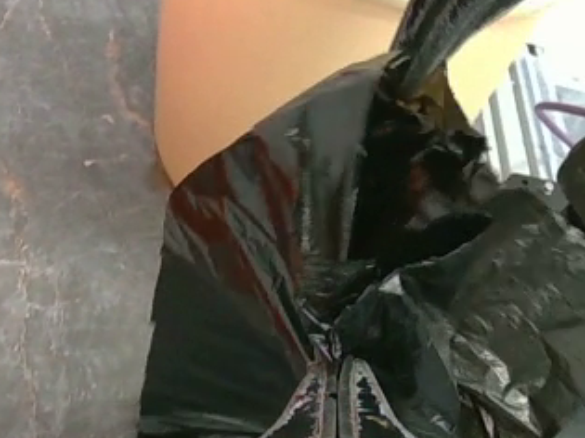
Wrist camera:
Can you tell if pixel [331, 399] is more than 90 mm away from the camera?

Yep

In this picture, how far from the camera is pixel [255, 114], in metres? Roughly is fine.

I'd say 0.42 m.

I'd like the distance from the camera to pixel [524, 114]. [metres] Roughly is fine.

Approximately 0.70 m.

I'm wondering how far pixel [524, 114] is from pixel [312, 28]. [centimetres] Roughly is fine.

Looks like 40 cm.

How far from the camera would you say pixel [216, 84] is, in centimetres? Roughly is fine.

It's 42 cm away.

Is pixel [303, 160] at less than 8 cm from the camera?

Nope

